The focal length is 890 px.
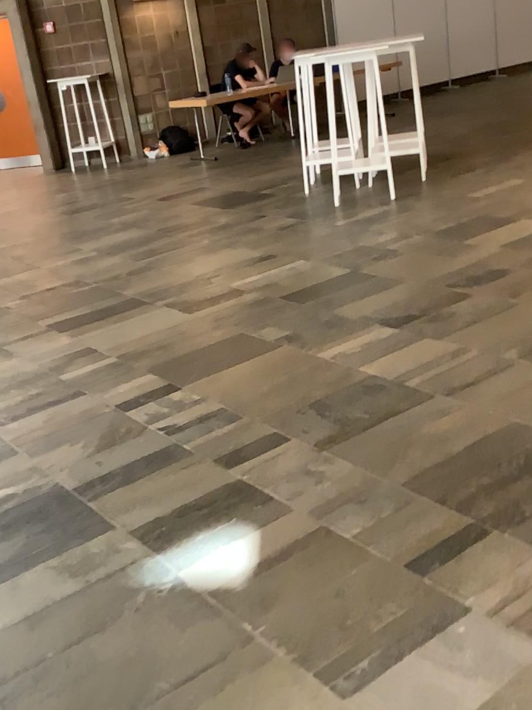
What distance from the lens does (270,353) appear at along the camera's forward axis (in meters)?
4.22

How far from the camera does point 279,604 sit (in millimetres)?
2420

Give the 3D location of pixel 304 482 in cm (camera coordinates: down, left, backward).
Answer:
(43, -13, -302)

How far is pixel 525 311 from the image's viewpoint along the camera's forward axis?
423cm

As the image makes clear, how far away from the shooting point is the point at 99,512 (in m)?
3.01

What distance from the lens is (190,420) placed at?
3.62 meters

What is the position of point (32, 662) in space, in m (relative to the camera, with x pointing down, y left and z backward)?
(0.79, 0.60, -2.33)

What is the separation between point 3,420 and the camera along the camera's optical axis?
388 centimetres

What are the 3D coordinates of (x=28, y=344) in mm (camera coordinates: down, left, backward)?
(-56, 1287, -4807)

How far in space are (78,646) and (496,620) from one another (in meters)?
1.08

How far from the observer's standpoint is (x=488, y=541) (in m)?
2.55

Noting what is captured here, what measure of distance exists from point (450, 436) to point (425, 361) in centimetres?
72

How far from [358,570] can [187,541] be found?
567 mm

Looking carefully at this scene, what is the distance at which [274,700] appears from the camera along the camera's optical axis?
2.09 metres

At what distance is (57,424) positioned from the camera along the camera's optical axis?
375 cm
